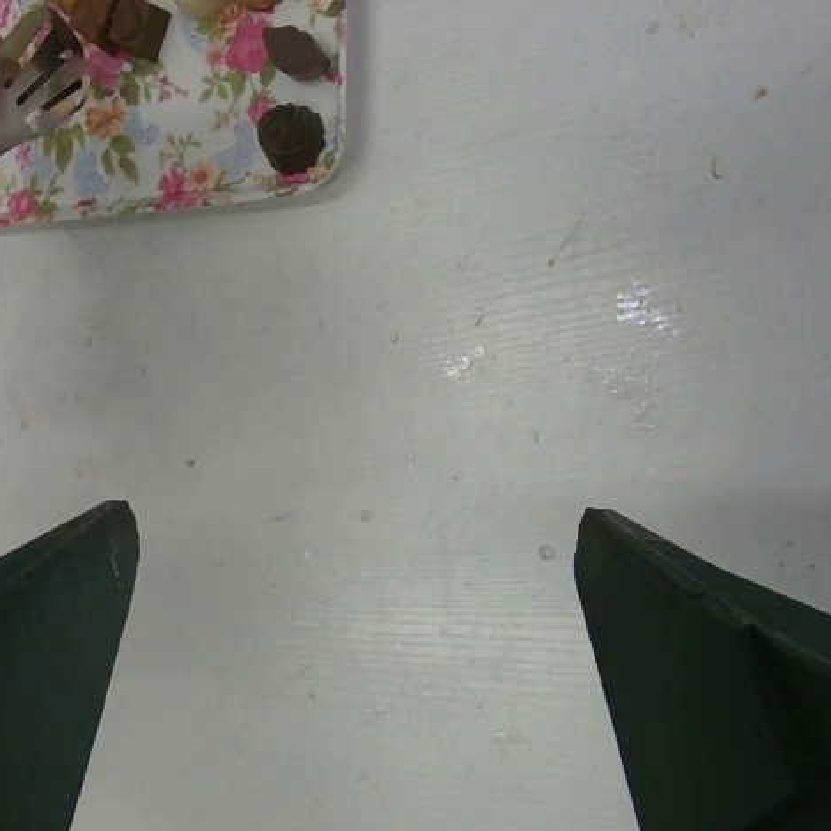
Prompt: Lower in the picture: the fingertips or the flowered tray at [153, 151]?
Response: The fingertips

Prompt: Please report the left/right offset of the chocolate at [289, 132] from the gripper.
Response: Left: 31 millimeters

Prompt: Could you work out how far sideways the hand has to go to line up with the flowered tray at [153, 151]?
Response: Left: 100 millimeters

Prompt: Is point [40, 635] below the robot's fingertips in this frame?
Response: Yes

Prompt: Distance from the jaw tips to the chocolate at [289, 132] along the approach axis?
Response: 223 millimeters

